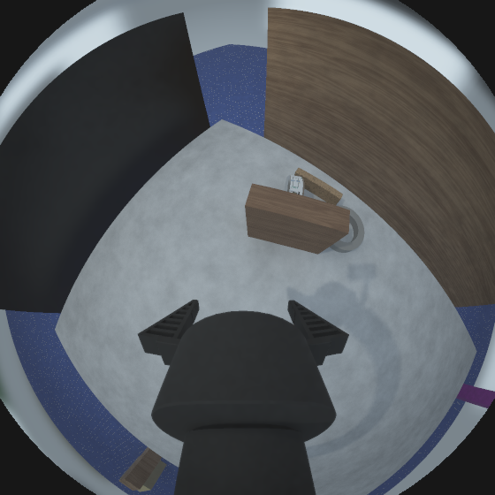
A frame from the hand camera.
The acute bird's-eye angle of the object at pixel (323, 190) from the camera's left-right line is 34°.
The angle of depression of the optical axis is 75°.
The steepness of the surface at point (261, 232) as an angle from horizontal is 90°.
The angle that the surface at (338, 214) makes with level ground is 0°.
